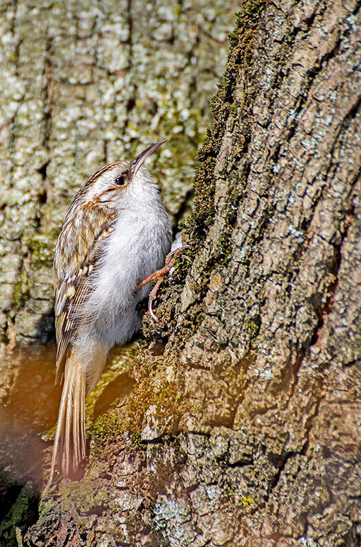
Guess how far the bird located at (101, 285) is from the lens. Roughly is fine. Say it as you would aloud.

twenty-one centimetres

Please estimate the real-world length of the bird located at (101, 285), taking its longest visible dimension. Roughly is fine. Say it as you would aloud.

twelve centimetres

